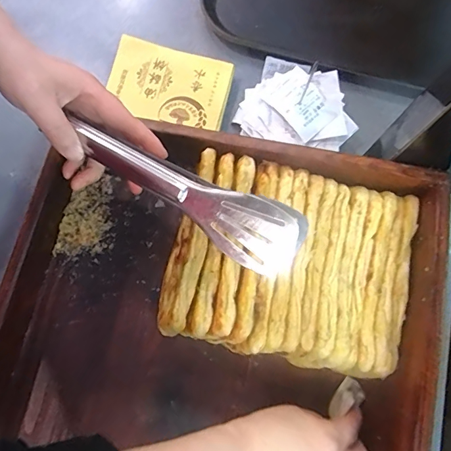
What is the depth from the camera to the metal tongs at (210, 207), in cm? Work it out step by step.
Opposite edges: (67, 117), (308, 225)
Physical size across the line of sight ≈ 18.2 cm
Size in pixels = sqrt((308 - 67)^2 + (225 - 117)^2) = 264 px
Focal length ≈ 420 px
Distance = focal length * physical size / size in pixels = 420 * 18.2 / 264 = 29.0 cm
